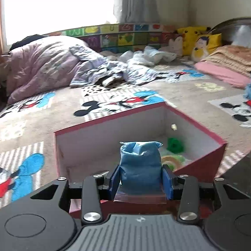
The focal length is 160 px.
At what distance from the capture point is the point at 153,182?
0.448 feet

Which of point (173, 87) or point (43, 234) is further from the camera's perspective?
point (173, 87)

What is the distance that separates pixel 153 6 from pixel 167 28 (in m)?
0.30

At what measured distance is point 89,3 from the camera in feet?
4.19

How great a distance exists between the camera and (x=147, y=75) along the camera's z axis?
972 mm

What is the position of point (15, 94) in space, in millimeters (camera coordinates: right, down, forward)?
(-726, -202, 882)

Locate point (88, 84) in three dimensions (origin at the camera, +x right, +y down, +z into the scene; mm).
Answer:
(-229, -251, 964)

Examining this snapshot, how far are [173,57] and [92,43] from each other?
2.582 ft

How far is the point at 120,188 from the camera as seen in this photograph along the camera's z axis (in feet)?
0.46

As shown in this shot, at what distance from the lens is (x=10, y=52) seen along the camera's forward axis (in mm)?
938

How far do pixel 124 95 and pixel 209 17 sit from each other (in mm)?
1538

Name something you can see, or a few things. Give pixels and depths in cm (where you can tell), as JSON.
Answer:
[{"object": "bright window", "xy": [53, 6]}, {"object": "bed", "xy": [31, 123], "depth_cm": 60.5}, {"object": "lilac quilt", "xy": [43, 68], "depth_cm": 93.9}, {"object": "red cardboard box", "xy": [198, 164], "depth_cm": 22.4}, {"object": "small blue packet", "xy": [139, 162], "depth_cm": 14.8}]

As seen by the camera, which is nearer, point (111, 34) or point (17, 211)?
point (17, 211)

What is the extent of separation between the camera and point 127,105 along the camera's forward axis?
65.1 cm

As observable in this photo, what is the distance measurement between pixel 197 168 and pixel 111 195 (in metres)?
0.17

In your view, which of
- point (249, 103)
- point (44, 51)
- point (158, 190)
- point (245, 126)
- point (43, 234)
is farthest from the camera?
point (44, 51)

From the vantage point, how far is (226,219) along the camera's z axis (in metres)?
0.05

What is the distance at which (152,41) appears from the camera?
1.63 metres
